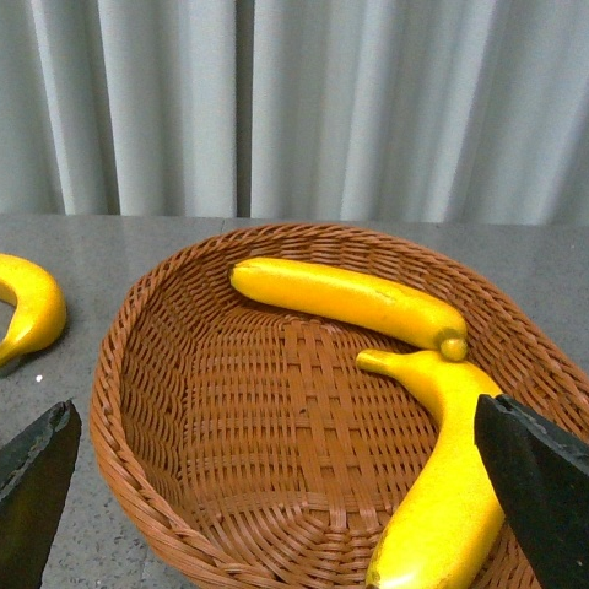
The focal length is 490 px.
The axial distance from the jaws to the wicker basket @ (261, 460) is 116 mm.
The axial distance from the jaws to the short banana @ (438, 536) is 42 mm.
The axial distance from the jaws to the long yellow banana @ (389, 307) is 218 mm.
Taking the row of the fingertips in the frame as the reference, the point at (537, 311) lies above it.
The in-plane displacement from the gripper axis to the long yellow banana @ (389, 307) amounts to 108 mm right and 106 mm down.
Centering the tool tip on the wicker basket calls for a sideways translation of 13 mm right.
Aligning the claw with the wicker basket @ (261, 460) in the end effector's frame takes 13 mm right and 145 mm down.
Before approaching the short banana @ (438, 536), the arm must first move 76 mm right and 104 mm down.
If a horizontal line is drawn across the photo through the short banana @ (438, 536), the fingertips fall above it.
